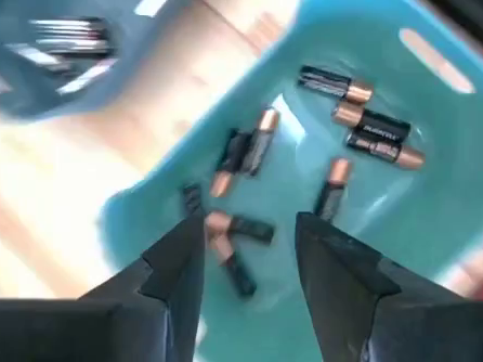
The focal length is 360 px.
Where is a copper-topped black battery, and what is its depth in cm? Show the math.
Position in the image: (236, 146)
Edges: (218, 197), (242, 133)
Apparent span = sqrt((242 - 218)^2 + (197 - 133)^2) = 68 px
Actual span: about 4.6 cm
Depth = focal length * actual span / apparent span = 360 * 4.6 / 68 = 24.4 cm
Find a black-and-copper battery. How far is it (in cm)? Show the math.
Position in the image: (325, 81)
Edges: (298, 73), (371, 96)
Apparent span = sqrt((371 - 298)^2 + (96 - 73)^2) = 77 px
Actual span: about 4.7 cm
Depth = focal length * actual span / apparent span = 360 * 4.7 / 77 = 22.0 cm
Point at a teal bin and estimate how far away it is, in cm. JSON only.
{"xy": [427, 214], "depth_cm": 20.5}
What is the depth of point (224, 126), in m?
0.235
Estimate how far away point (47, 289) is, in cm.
28.6
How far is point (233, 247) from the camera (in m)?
0.249
